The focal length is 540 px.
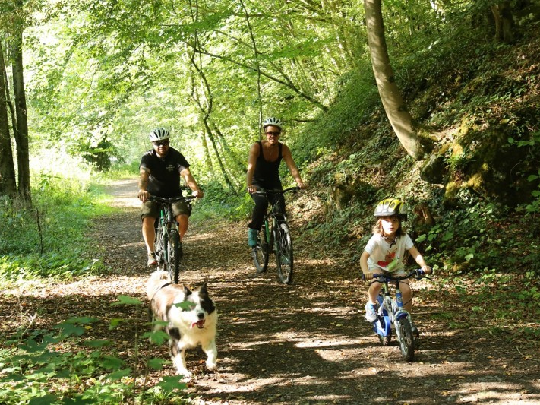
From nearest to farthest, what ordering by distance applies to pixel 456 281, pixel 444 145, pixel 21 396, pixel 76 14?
pixel 21 396 → pixel 456 281 → pixel 444 145 → pixel 76 14

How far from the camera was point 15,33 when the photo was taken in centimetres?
1165

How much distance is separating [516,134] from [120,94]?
38.1 feet

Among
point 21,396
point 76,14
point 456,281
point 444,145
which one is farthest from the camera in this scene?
point 76,14

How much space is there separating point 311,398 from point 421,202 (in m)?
5.38

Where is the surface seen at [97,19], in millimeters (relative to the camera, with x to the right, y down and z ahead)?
(-3826, -4063, 12003)

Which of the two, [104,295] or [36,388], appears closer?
[36,388]

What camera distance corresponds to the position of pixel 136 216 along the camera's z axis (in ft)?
63.0

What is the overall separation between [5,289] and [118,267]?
2482mm

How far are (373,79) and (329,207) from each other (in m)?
3.56

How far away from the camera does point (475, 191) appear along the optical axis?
8.23 meters

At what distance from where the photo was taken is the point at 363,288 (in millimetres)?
7736

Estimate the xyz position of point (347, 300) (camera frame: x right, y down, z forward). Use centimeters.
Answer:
(104, 131, 715)

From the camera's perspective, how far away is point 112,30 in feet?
40.5

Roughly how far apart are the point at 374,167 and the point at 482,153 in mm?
3219

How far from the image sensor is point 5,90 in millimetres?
14895

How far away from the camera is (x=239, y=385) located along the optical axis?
14.8 feet

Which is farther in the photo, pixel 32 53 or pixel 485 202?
pixel 32 53

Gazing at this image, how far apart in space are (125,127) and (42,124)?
5401mm

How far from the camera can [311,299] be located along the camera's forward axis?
23.8 ft

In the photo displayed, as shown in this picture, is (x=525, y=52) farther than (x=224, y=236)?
No

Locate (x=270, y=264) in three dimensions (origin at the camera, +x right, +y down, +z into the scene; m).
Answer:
(0.00, 1.14, 9.85)

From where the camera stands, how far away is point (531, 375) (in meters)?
4.40
